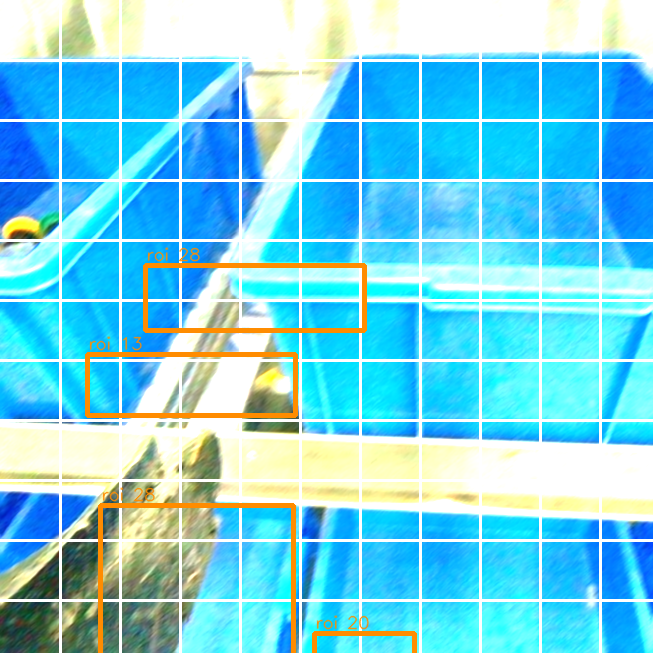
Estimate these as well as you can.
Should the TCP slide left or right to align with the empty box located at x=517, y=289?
Right.
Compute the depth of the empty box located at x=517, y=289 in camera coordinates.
The depth is 29.3 centimetres.
